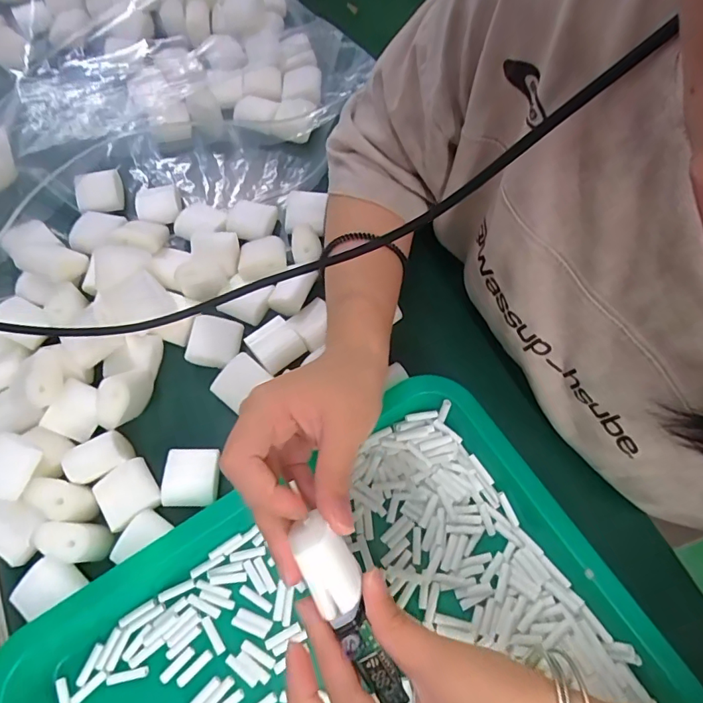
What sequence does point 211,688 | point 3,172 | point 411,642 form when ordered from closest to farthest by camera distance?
point 411,642, point 211,688, point 3,172

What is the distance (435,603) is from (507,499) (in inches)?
3.10

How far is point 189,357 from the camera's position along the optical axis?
13.66 inches

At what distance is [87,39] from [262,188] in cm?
21.2

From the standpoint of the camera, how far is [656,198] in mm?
199

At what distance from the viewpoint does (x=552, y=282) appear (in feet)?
0.869

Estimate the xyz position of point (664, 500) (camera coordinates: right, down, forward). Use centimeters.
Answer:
(18.4, 8.7, 27.9)

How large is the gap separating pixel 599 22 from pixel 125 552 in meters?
0.368

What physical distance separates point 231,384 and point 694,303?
0.890 ft

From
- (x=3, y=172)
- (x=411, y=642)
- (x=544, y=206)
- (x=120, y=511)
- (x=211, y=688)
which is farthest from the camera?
(x=3, y=172)

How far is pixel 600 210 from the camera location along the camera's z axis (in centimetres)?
22.6

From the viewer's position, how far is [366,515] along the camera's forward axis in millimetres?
310

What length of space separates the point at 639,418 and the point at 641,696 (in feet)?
0.506

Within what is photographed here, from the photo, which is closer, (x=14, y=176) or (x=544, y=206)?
(x=544, y=206)

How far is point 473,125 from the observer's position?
26.0 cm

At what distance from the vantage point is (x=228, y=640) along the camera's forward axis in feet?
0.939

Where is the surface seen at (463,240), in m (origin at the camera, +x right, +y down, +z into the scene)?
(0.082, -0.081, 0.345)

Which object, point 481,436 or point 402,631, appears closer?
point 402,631

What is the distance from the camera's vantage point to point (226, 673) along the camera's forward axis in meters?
0.280

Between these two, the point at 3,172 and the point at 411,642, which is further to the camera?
the point at 3,172

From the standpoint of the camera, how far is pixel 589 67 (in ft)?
0.649

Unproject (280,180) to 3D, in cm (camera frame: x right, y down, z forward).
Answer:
(-6.4, -15.4, 43.0)

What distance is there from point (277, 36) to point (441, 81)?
0.291m
